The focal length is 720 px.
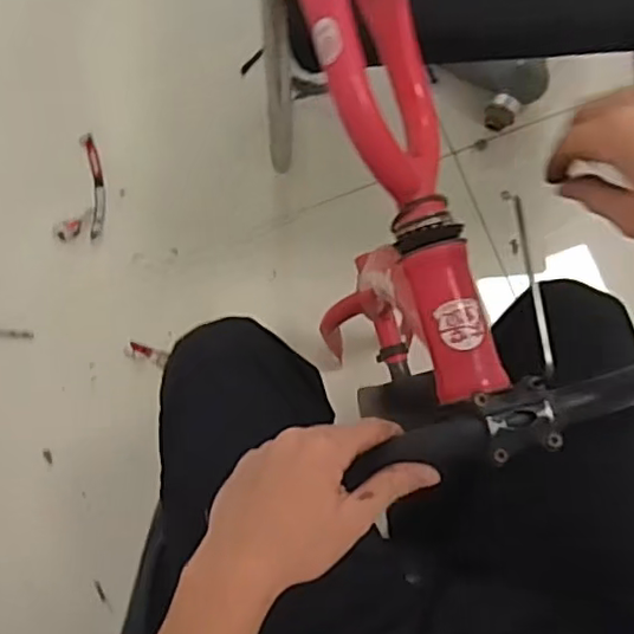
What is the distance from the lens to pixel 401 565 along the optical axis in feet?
1.955

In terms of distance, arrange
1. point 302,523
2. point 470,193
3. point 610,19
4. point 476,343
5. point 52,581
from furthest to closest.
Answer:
point 470,193 → point 52,581 → point 610,19 → point 476,343 → point 302,523

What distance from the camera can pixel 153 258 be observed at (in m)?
1.068

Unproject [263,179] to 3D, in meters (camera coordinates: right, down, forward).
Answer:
(-0.087, -0.205, 1.091)

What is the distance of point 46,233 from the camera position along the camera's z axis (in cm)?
107.7

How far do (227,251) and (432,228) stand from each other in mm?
618

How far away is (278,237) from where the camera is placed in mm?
1019

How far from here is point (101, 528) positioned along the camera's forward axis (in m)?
0.998

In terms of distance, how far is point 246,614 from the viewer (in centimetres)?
38.6

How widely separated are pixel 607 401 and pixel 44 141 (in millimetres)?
1002

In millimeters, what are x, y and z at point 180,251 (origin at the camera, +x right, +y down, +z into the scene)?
(-211, -98, 1074)

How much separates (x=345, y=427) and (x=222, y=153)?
0.738 m

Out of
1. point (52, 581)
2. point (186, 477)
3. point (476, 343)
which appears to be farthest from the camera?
point (52, 581)

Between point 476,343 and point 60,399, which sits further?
point 60,399

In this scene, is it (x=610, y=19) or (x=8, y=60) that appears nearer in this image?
(x=610, y=19)

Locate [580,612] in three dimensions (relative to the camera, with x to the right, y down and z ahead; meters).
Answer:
(0.179, 0.206, 0.512)

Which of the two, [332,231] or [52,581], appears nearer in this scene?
[52,581]

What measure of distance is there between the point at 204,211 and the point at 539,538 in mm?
711

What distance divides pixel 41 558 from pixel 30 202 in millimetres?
565

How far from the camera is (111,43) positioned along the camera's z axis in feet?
3.947

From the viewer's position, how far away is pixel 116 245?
107.1cm

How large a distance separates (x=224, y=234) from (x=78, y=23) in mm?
473

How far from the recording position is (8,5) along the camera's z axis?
1.197 meters
